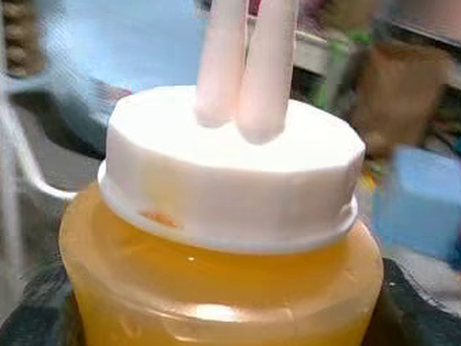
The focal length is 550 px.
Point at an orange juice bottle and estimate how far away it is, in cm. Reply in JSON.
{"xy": [224, 267], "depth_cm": 6.7}
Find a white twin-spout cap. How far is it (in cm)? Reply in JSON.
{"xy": [218, 163], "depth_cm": 6.2}
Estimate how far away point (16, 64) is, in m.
0.866
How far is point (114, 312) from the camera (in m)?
0.068
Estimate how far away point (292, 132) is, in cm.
7.1
